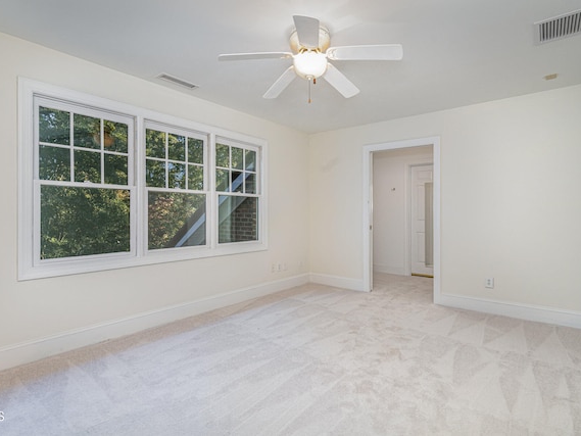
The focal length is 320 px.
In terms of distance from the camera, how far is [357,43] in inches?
97.2

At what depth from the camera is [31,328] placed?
2582mm

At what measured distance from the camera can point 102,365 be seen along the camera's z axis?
2.52 m

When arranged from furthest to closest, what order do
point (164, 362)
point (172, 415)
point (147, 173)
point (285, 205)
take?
point (285, 205), point (147, 173), point (164, 362), point (172, 415)

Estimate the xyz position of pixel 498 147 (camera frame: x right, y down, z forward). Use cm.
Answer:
(247, -83, 370)

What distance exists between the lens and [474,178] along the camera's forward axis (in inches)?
153

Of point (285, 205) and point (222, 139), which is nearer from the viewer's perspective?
point (222, 139)

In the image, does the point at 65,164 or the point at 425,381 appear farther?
the point at 65,164

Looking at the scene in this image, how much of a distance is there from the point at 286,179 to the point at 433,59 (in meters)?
2.74

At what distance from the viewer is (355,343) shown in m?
2.89

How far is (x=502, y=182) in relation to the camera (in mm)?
3685

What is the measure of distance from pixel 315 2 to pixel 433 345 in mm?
2886

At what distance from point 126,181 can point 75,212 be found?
1.74 feet

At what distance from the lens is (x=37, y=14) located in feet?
7.28

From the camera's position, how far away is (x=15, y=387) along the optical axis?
2.21 metres

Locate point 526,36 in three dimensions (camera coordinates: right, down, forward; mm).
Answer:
(1774, -1366, 2347)

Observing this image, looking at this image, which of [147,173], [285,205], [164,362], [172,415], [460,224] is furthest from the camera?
[285,205]

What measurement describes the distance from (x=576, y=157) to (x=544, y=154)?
10.6 inches

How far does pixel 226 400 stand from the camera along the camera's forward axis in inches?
79.9

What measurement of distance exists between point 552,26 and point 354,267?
11.7 ft

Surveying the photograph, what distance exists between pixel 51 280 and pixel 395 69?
3.52 metres

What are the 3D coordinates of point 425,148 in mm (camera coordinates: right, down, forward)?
(2523, -1297, 5877)

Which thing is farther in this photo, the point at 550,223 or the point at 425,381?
the point at 550,223
